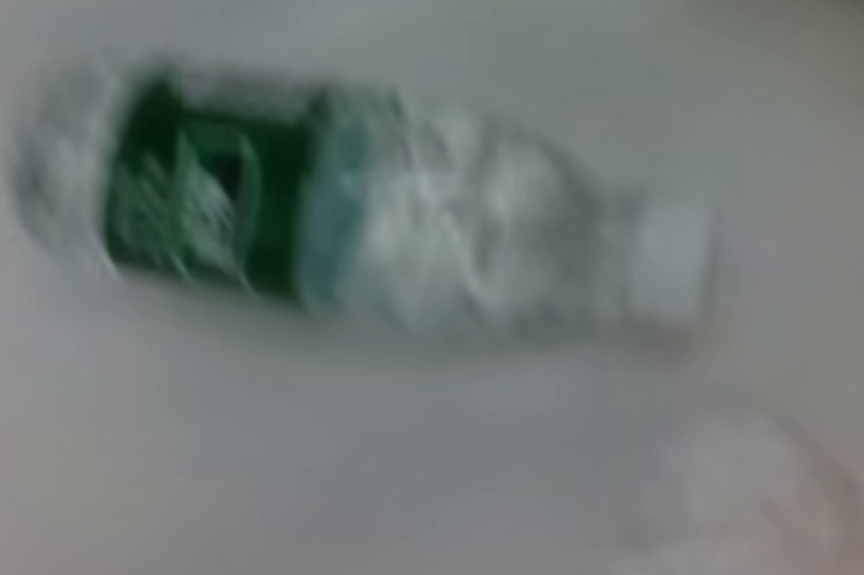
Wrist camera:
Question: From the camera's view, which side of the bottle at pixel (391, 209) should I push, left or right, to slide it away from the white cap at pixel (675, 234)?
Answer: Right.

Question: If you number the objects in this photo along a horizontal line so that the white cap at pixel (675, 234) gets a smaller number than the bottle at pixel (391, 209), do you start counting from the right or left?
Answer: Right.

